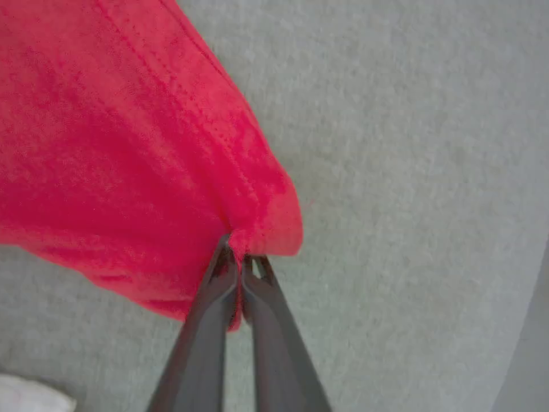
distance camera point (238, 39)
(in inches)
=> 3.9 inches.
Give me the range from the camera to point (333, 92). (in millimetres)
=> 118 millimetres.
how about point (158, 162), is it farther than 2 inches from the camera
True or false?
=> True.
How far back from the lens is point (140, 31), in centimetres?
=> 8.3 centimetres.
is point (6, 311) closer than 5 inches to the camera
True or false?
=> True.
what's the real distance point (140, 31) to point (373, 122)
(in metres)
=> 0.097 metres.
